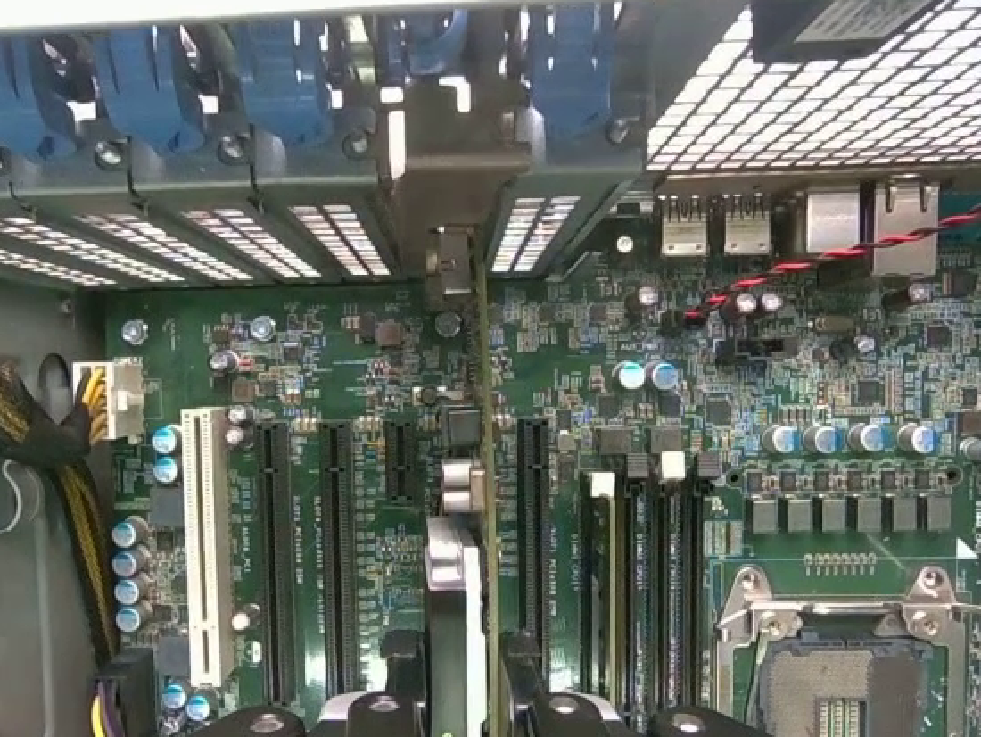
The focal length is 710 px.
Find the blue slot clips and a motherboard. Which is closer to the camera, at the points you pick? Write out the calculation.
Blue slot clips: pixel (291, 68), depth ≈ 9.8 cm
Motherboard: pixel (855, 425), depth ≈ 21.5 cm
Compare the depths: 9.8 < 21.5
Answer: blue slot clips
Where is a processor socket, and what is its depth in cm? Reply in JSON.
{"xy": [835, 677], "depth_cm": 21.8}
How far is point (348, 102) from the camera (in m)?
0.11
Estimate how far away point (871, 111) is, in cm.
14.3
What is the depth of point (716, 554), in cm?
21.9
